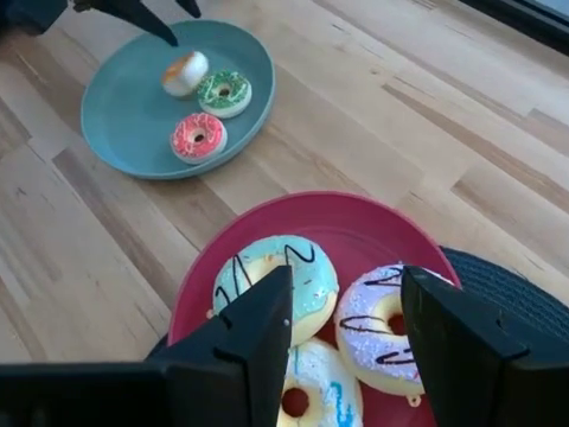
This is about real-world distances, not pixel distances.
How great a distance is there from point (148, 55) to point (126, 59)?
0.074ft

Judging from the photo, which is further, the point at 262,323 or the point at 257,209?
the point at 257,209

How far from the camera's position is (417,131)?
33.0cm

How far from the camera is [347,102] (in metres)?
0.355

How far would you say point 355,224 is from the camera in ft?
0.942

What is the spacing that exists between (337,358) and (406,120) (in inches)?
8.41

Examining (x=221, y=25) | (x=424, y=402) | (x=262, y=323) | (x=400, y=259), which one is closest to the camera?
(x=262, y=323)

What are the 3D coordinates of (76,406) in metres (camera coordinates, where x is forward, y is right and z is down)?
(0.038, -0.020, 0.018)

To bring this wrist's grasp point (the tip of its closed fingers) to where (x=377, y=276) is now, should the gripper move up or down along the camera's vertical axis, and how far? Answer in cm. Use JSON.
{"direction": "down", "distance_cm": 2.3}

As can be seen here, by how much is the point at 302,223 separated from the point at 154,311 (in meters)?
0.133

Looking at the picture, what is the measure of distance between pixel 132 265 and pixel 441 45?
1.141ft

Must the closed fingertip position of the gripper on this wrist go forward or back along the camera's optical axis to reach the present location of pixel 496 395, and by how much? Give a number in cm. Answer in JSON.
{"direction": "back", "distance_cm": 5.0}

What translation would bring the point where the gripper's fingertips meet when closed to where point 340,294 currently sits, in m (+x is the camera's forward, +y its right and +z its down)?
(0.166, 0.022, 0.039)

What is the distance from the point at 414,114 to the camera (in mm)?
338

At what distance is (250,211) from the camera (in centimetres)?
29.2

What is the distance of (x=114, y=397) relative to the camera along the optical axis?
0.123 feet

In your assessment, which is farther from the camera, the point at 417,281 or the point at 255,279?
the point at 255,279

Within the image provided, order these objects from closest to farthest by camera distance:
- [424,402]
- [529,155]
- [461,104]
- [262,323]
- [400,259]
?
1. [262,323]
2. [424,402]
3. [400,259]
4. [529,155]
5. [461,104]

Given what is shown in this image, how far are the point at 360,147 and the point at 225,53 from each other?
17.6 centimetres

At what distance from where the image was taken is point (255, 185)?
336mm

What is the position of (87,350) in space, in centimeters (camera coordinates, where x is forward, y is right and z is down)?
(30.1, -14.9, 10.4)

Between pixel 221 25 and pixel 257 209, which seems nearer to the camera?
pixel 257 209

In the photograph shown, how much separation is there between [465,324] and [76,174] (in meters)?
0.383

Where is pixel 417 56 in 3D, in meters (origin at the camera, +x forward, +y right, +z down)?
(0.364, 0.129, -0.152)

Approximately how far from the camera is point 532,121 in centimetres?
31.5

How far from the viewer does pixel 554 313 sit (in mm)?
250

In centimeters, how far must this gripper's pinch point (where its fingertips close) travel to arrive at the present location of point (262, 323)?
4.3
